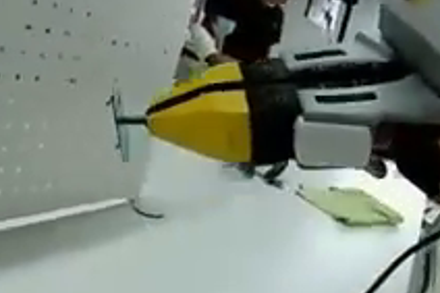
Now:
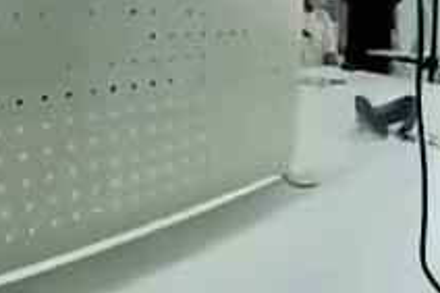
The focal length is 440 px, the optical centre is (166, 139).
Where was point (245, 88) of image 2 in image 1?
[114, 101]
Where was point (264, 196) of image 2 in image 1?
[104, 218]
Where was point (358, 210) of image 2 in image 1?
[208, 249]
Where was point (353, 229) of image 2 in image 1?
[200, 268]
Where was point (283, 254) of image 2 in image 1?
[119, 283]
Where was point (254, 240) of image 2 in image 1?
[92, 261]
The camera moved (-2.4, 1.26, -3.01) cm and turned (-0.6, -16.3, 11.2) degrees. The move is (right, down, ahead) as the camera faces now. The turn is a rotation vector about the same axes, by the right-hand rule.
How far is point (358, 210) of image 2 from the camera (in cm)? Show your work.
Same point in image 1: (208, 249)
Lens distortion: too large to triangulate
Depth by eye ≈ 56.8 cm
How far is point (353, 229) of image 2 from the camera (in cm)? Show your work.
Same point in image 1: (200, 268)
Lens distortion: too large to triangulate
Depth by eye ≈ 51.6 cm
